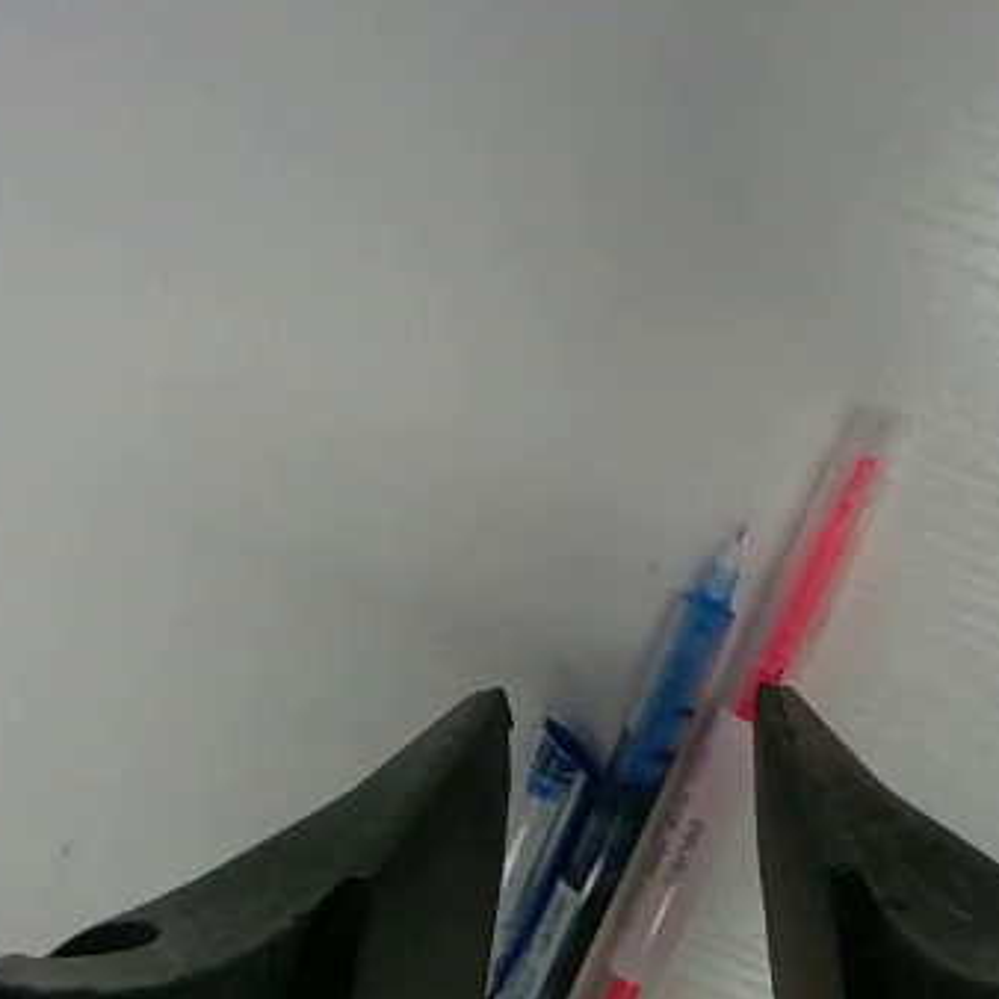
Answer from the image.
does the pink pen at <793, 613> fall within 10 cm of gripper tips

yes

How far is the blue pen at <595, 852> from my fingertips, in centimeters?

5.4 cm

